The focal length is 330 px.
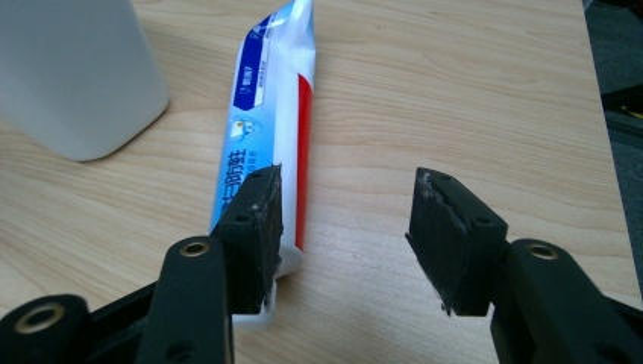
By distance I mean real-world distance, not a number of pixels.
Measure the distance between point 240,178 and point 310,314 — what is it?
6.3 centimetres

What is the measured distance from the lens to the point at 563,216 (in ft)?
0.54

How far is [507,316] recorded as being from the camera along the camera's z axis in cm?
6.7

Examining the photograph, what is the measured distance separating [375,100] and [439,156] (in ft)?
0.18

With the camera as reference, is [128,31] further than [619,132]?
No

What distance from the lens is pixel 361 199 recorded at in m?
0.17

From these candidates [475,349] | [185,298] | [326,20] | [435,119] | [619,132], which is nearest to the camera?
[185,298]

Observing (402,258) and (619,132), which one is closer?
(402,258)

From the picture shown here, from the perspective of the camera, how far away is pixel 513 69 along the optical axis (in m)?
0.23

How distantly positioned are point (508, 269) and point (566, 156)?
16.0cm

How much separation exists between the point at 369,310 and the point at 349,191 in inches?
2.32

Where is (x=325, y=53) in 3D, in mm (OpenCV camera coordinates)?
(3, -92, 237)

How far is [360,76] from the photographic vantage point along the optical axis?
0.22 meters

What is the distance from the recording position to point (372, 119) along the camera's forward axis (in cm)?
20.1

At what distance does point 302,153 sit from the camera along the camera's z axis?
0.503ft

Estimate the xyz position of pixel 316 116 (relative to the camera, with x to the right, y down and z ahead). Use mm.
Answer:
(-3, -40, 201)

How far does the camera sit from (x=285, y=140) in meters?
0.15
